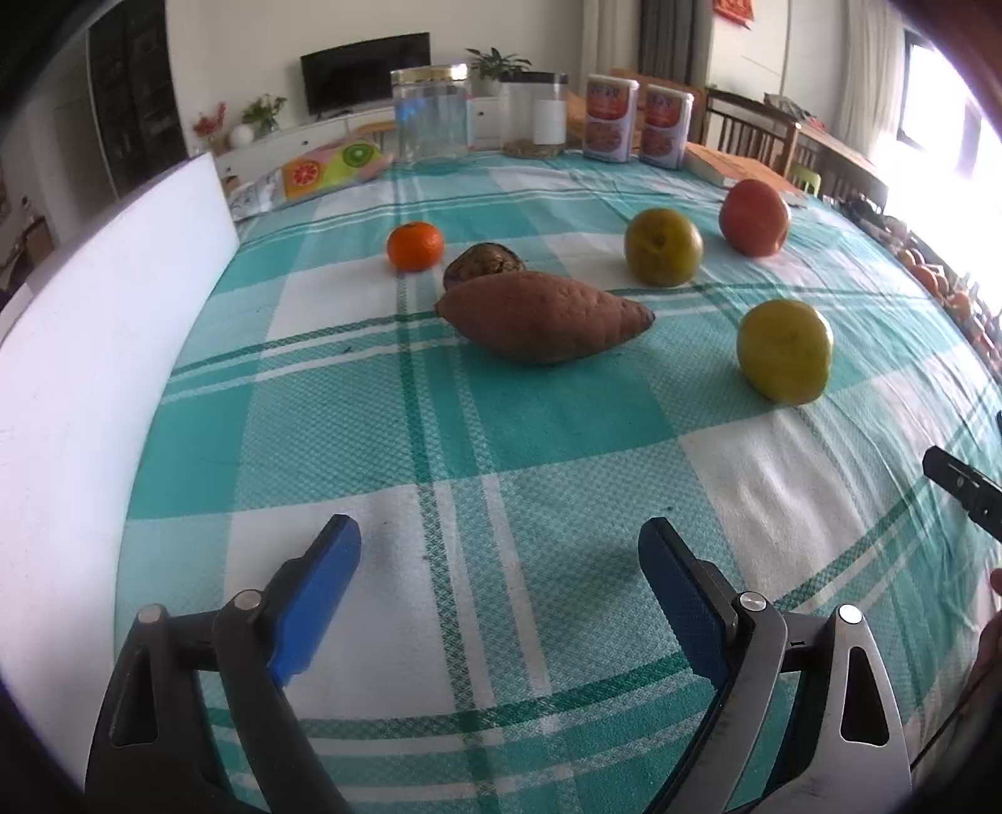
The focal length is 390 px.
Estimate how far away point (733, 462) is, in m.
0.134
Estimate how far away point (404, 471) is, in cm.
13.3
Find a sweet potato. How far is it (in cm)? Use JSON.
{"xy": [542, 317], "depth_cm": 14.5}
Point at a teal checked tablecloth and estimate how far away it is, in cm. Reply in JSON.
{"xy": [501, 439], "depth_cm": 14.3}
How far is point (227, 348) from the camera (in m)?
0.181
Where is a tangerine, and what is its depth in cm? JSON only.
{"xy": [415, 246], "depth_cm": 20.6}
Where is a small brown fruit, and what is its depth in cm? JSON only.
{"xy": [483, 263], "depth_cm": 17.7}
